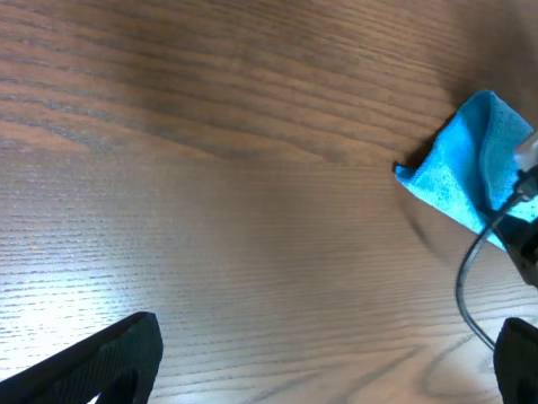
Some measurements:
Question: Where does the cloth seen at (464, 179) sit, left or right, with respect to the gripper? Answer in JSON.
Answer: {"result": "right"}

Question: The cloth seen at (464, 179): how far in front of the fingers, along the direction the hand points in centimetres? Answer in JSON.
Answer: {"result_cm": 24.0}

